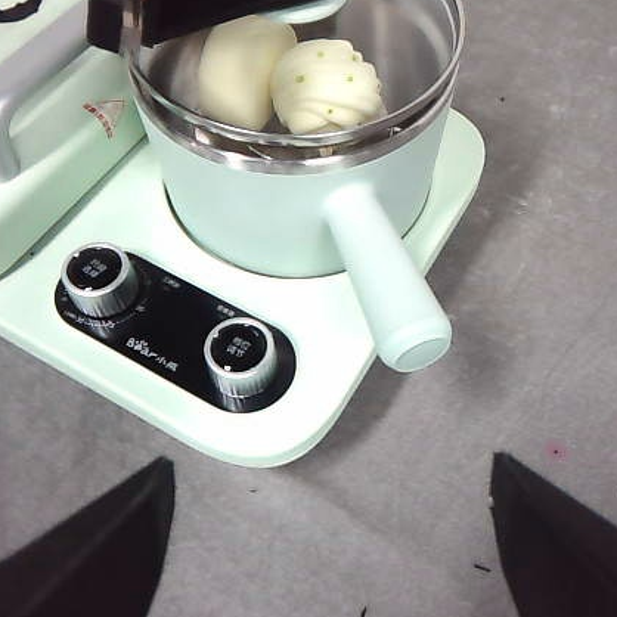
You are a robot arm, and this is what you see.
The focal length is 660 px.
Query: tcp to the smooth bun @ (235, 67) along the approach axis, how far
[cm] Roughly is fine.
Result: 25 centimetres along the approach axis.
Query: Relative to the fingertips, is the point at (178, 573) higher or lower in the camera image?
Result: The point at (178, 573) is lower in the camera image.
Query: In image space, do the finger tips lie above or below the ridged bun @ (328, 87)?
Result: The finger tips appear below the ridged bun @ (328, 87) in the picture.
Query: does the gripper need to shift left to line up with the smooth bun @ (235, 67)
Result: Yes.
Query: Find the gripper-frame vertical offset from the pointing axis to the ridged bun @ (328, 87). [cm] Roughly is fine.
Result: Move 6 centimetres up.
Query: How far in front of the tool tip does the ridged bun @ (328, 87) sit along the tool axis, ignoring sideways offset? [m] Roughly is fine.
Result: 0.24 metres more.
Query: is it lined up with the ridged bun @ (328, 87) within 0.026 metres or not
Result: No.
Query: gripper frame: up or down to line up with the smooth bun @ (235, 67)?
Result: Move the gripper up.
